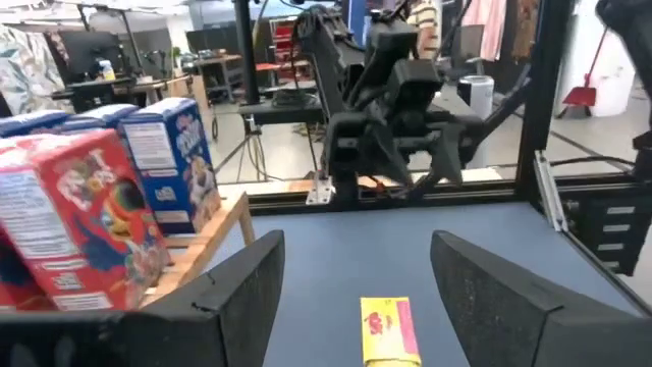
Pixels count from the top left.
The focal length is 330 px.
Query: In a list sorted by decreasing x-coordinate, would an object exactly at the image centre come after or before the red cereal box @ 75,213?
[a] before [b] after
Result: [a]
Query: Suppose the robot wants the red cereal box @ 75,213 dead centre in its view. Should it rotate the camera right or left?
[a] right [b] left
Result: [b]
